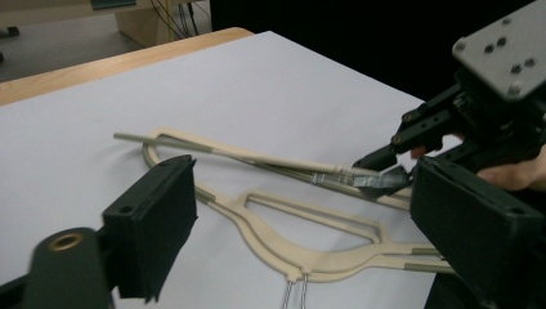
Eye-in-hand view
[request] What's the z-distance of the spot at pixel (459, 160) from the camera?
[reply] approximately 20.4 centimeters
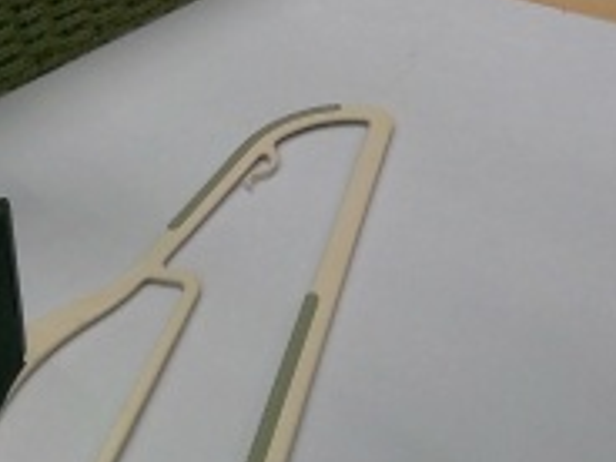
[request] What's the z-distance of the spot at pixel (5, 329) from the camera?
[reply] approximately 8.7 centimeters
